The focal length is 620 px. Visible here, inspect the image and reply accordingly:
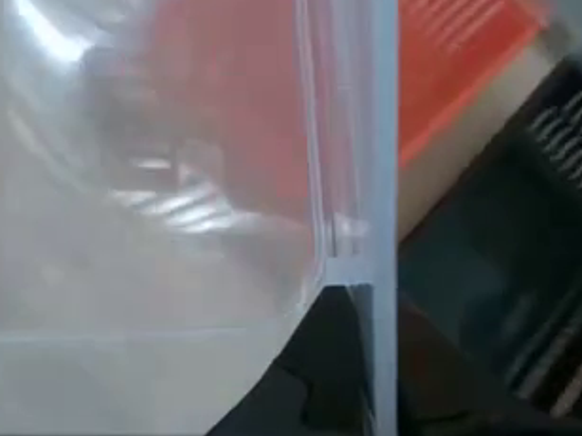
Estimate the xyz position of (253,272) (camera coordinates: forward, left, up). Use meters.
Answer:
(0.320, 0.020, -0.028)

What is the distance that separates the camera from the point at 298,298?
1.063 ft

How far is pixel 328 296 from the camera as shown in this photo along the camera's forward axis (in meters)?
0.098

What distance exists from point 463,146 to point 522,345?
12.5cm

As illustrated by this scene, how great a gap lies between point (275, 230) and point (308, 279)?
0.102 ft

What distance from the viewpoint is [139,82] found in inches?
12.13

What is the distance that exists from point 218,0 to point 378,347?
260 mm

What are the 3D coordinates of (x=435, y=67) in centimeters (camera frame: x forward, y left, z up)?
(33.8, -8.0, 8.4)

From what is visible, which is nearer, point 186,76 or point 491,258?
point 186,76

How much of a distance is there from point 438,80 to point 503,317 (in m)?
0.145

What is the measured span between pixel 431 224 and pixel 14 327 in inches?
9.15

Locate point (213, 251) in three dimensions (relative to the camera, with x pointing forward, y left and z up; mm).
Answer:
(317, 40, -17)

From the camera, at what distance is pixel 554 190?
0.389 metres

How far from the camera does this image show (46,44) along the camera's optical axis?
30.7 cm

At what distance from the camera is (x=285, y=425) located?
0.061 metres

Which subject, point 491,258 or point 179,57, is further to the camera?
point 491,258

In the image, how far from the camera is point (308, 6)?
302 mm

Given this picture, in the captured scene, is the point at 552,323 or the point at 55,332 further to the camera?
the point at 552,323

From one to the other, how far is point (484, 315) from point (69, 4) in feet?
0.940

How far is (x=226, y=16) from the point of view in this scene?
0.995ft

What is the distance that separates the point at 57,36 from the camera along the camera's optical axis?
307 millimetres
